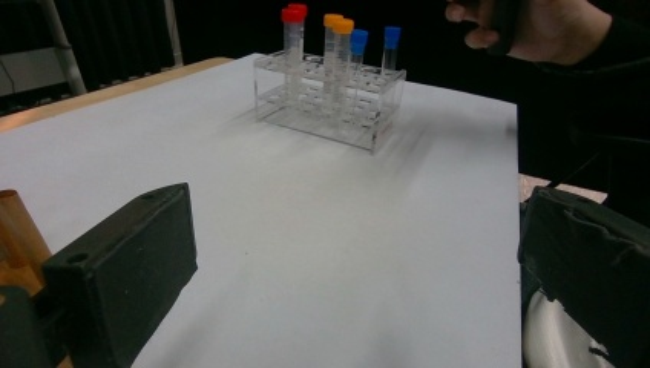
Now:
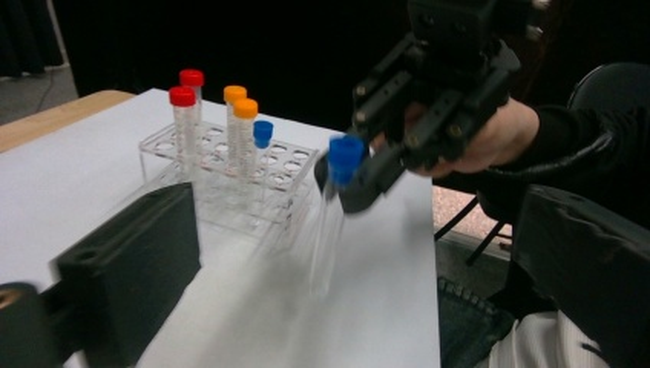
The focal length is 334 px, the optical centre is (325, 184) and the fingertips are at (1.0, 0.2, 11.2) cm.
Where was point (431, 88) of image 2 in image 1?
out of view
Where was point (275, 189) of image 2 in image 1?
[367, 94]
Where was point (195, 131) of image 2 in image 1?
[300, 47]
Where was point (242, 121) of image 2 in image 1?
[340, 36]
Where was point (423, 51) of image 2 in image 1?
out of view
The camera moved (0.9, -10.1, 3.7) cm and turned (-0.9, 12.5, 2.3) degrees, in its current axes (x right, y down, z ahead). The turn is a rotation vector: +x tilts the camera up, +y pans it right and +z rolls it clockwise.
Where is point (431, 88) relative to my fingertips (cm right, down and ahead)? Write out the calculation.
Match in image 1: out of view, so can't triangulate
Depth by eye ≈ 20.5 cm
Right of the camera = (x − centre x) × depth / focal length = (431 − 325) × 20.5 / 334 = 6.5 cm
Down from the camera = (y − centre y) × depth / focal length = (88 − 184) × 20.5 / 334 = -5.9 cm
From the fingertips = (right, down, depth) − fingertips = (6.5, -5.9, 20.5) − (1.0, 0.2, 11.2) = (5.5, -6.1, 9.3) cm
Between the fingers? no
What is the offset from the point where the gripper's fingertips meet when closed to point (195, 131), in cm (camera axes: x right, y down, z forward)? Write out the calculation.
Match in image 1: (300, 47)
Lens distortion: small
With the camera's turn undone = (300, 47) rotated by (0.9, -12.5, -2.3) degrees = (218, 37)
Disparity in y = 37 − 131 = -94 px
Pixels from centre = 37 − 184 = -147 px
Depth = (focal length × move down − pixels from centre × move ahead) / disparity = (334 × (-10.1) − (-147) × 3.7) / (-94) = (-3373.4 − (-543.9)) / (-94) = -2829.5 / (-94) = 30.1 cm
Right of the camera = (x − centre x) × depth / focal length = (195 − 325) × 30.1 / 334 = -11.7 cm
Down from the camera = (y − centre y) × depth / focal length = (131 − 184) × 30.1 / 334 = -4.8 cm
From the fingertips = (right, down, depth) − fingertips = (-11.7, -4.8, 30.1) − (1.0, 0.2, 11.2) = (-12.7, -5.0, 18.9) cm
Between the fingers? no
